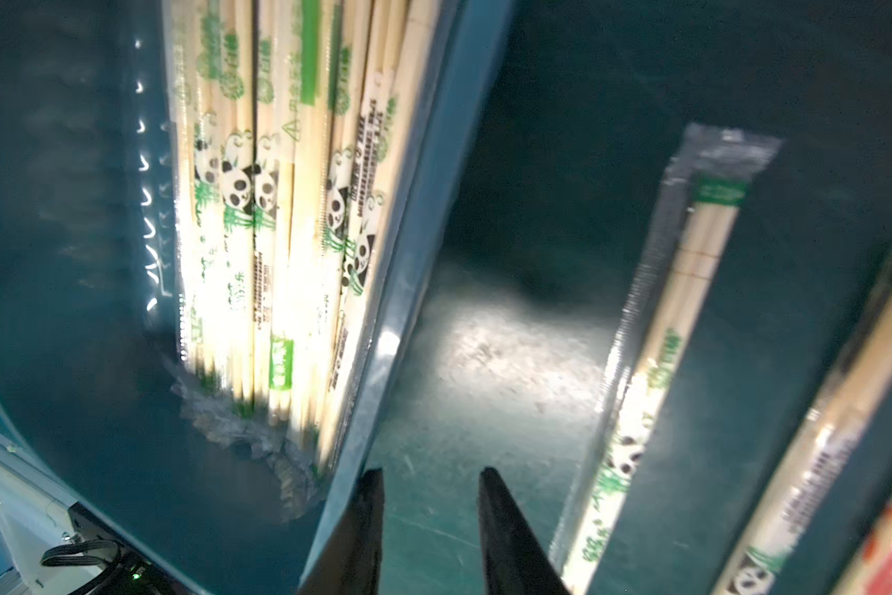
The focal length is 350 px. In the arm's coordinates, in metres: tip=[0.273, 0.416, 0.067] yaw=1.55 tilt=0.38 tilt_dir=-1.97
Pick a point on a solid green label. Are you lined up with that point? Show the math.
Solid green label: pixel (723, 191)
Where the gripper would land: (469, 392)
Gap right in the image ≈ 0.066 m
Gap up in the image ≈ 0.074 m
Image right, in the arm's axes = (cos(yaw), sin(yaw)) = (cos(1.55), sin(1.55)) = (0.021, 1.000)
Image up, in the arm's axes = (-sin(yaw), cos(yaw)) = (-1.000, 0.021)
Move = gap right × image right + gap up × image up = 0.066 × (0.021, 1.000) + 0.074 × (-1.000, 0.021) = (-0.073, 0.068) m
Target = tip + move = (0.273, 0.416) + (-0.073, 0.068) = (0.200, 0.484) m
Length of the move = √((-0.073)² + 0.068²) = 0.100 m
Lined up (within 0.02 m)? 0.100 ≥ 0.02, so no
